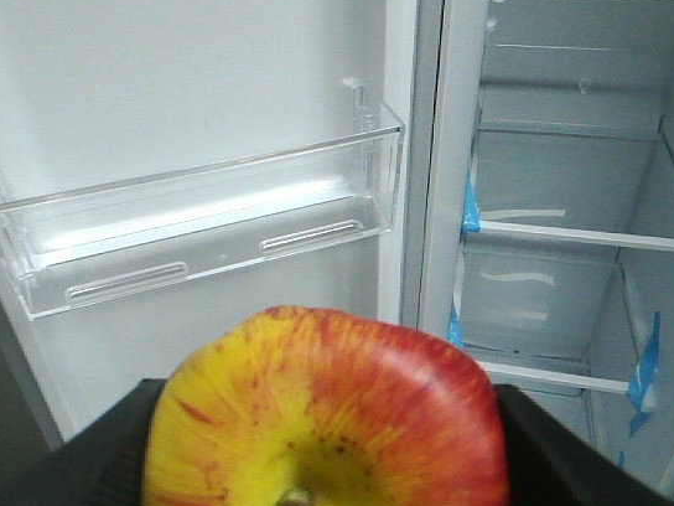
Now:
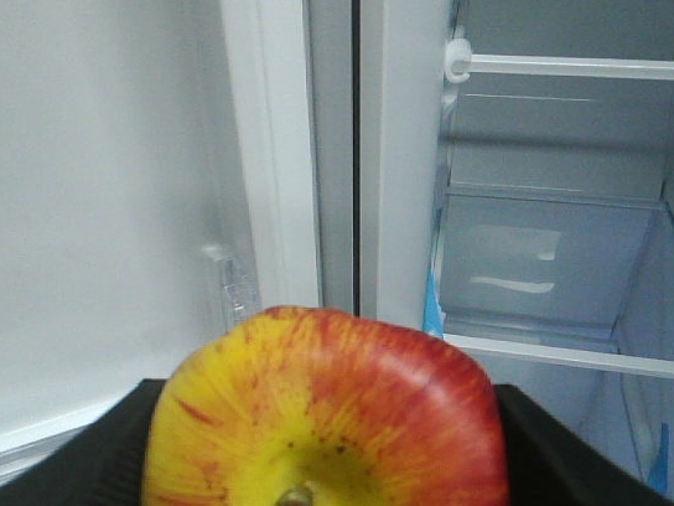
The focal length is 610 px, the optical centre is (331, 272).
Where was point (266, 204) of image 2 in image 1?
[390, 42]
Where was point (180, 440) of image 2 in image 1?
on the gripper
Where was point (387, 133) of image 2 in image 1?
[454, 20]
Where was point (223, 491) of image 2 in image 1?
on the gripper
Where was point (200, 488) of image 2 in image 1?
on the gripper
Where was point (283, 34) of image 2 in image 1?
out of view
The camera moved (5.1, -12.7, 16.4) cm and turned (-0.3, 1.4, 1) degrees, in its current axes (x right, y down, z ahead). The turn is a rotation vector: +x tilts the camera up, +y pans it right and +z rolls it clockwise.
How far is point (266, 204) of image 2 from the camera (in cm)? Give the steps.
Same point in image 1: (390, 42)
Lens distortion: small
Without the rotation = (390, 42) rotated by (0.3, -1.4, -1) degrees = (371, 38)
Parallax in y = 38 − 204 = -166 px
Pixels from centre = 38 − 272 = -234 px
Depth = (focal length × move down − pixels from centre × move ahead) / parallax = (610 × (-12.7) − (-234) × 16.4) / (-166) = (-7747 − (-3837.6)) / (-166) = -3909.4 / (-166) = 23.6 cm
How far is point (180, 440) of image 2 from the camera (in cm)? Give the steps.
Same point in image 1: it moves with the camera, so can't triangulate
Depth ≈ 8.8 cm
